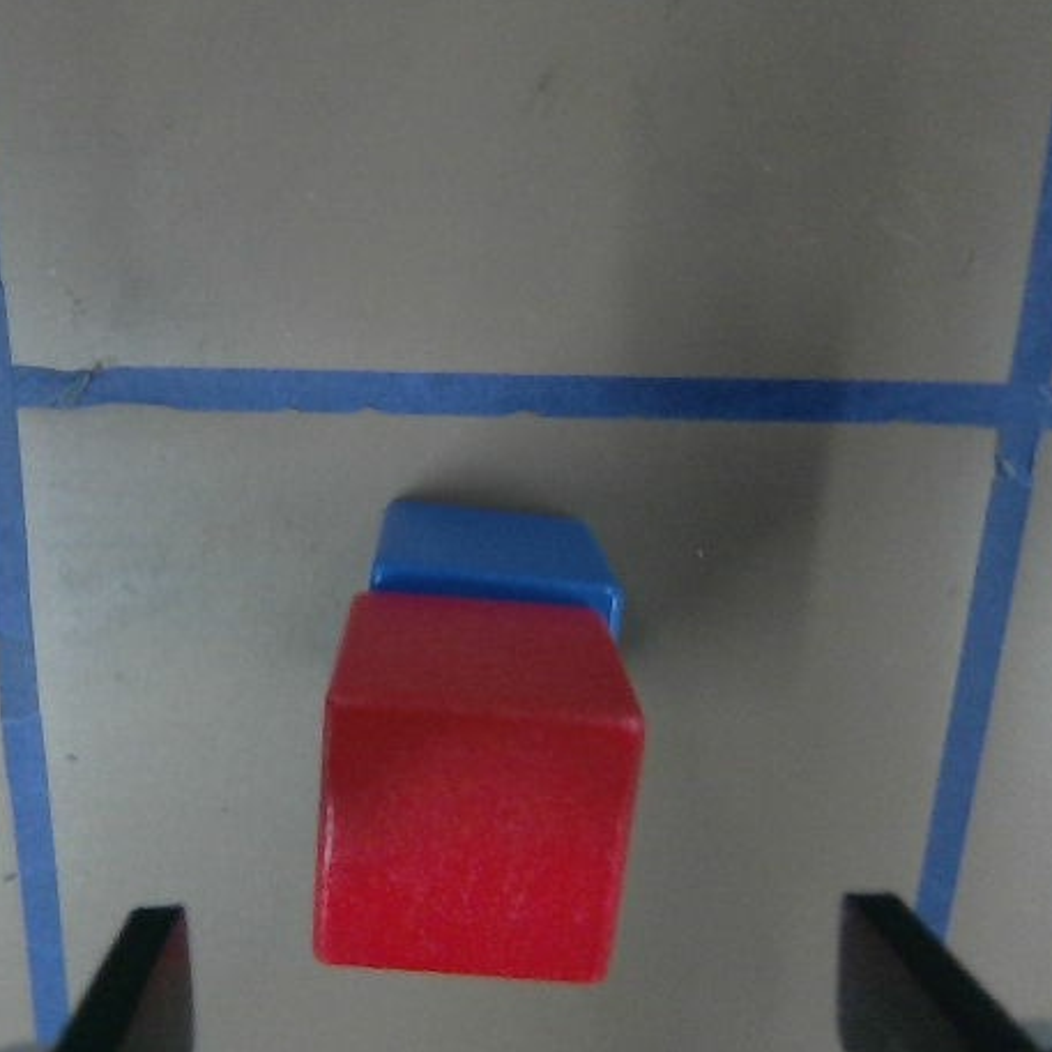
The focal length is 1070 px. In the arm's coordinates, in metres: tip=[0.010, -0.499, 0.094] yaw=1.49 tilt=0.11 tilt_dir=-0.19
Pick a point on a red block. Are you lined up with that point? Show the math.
Red block: pixel (482, 756)
Spot straight below the gripper: (502, 882)
Error right in the image ≈ -0.003 m
Error up in the image ≈ 0.022 m
Image right, in the arm's axes = (cos(yaw), sin(yaw)) = (cos(1.49), sin(1.49)) = (0.081, 0.997)
Image up, in the arm's axes = (-sin(yaw), cos(yaw)) = (-0.997, 0.081)
Move = error right · image right + error up · image up = -0.003 · (0.081, 0.997) + 0.022 · (-0.997, 0.081) = (-0.022, -0.001) m
New position = tip + move = (0.010, -0.499) + (-0.022, -0.001) = (-0.012, -0.500) m
Length of the move = √((-0.022)² + (-0.001)²) = 0.022 m
Lined up (within 0.02 m)? 0.022 ≥ 0.02, so no
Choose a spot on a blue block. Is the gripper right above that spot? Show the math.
Blue block: pixel (436, 549)
Spot straight below the gripper: (502, 882)
Error right in the image ≈ -0.010 m
Error up in the image ≈ 0.041 m
Image right, in the arm's axes = (cos(yaw), sin(yaw)) = (cos(1.49), sin(1.49)) = (0.081, 0.997)
Image up, in the arm's axes = (-sin(yaw), cos(yaw)) = (-0.997, 0.081)
Move = error right · image right + error up · image up = -0.010 · (0.081, 0.997) + 0.041 · (-0.997, 0.081) = (-0.042, -0.007) m
New position = tip + move = (0.010, -0.499) + (-0.042, -0.007) = (-0.032, -0.506) m
Length of the move = √((-0.042)² + (-0.007)²) = 0.043 m
Lined up (within 0.02 m)? 0.043 ≥ 0.02, so no
